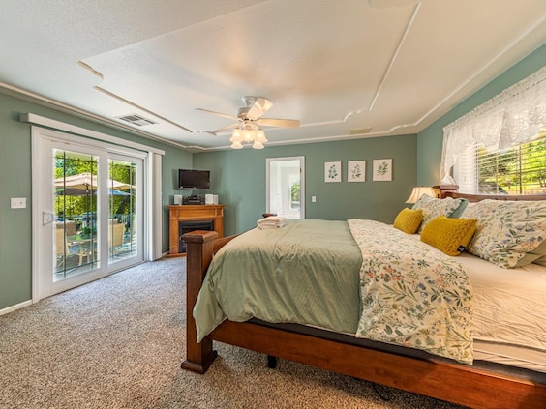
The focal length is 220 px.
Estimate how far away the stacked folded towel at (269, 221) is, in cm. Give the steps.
Opposite edges: (256, 222), (285, 221)
Physical size: about 30.3 cm
Apparent size = sqrt((285 - 256)^2 + (222 - 221)^2) = 29 px
Depth = focal length * physical size / apparent size = 220 * 30.3 / 29 = 229.9 cm
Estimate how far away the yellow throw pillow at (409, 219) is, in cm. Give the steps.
Opposite edges: (394, 221), (422, 221)
Physical size: about 28.1 cm
Apparent size = 422 - 394 = 28 px
Depth = focal length * physical size / apparent size = 220 * 28.1 / 28 = 220.8 cm
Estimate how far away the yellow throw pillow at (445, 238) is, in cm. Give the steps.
Opposite edges: (420, 234), (474, 234)
Physical size: about 35.7 cm
Apparent size = 474 - 420 = 54 px
Depth = focal length * physical size / apparent size = 220 * 35.7 / 54 = 145.4 cm
